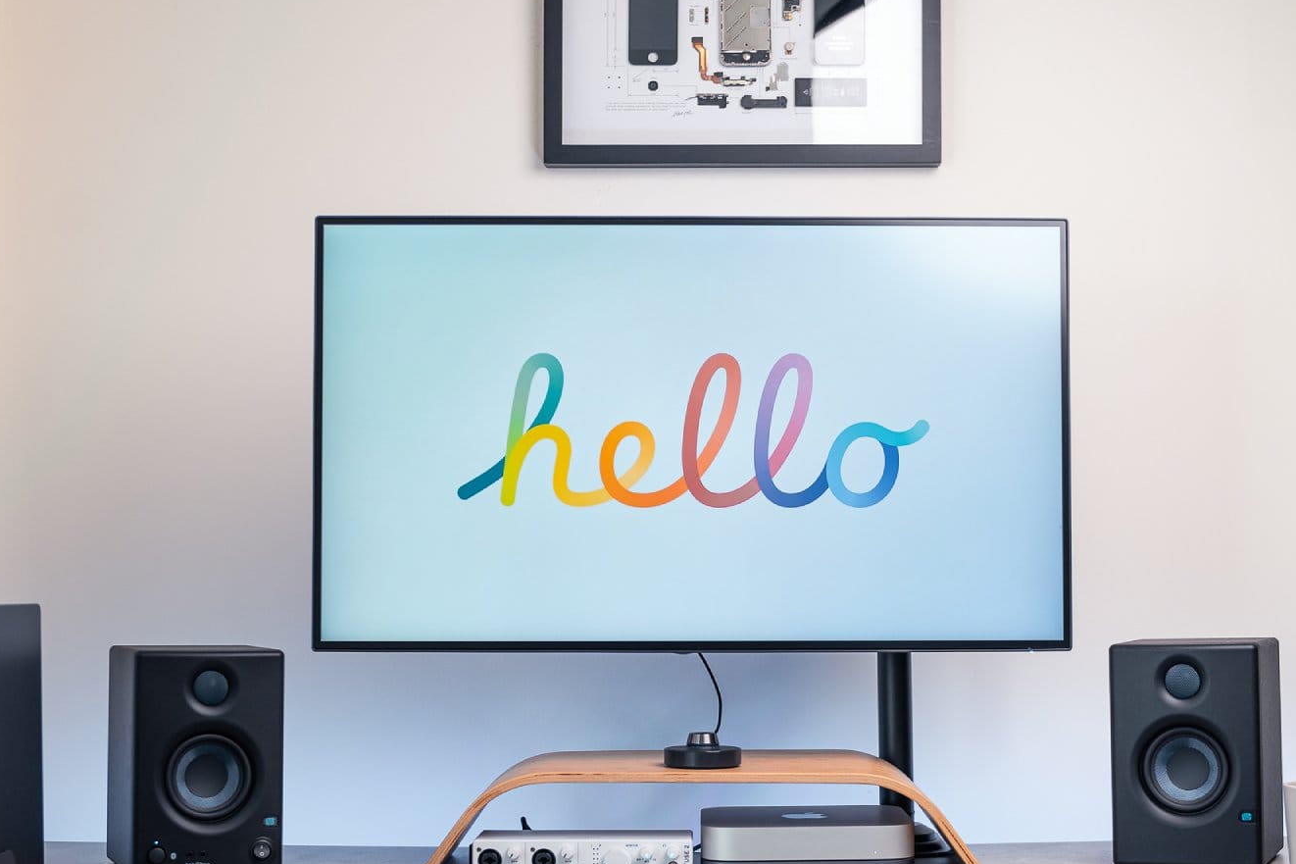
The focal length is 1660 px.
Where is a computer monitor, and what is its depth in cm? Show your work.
Pixel: (689, 436)
Endpoints: (319, 436), (1066, 431)
Size in the image = √((1066 − 319)² + (436 − 431)²) = 747 px
Physical size ≈ 71.0 cm
Depth = focal length × physical size ÷ size in the image = 1660 × 71.0 ÷ 747 = 157.8 cm
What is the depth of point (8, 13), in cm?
185.2
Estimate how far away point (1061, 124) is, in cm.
184.4
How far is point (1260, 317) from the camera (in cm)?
184.0
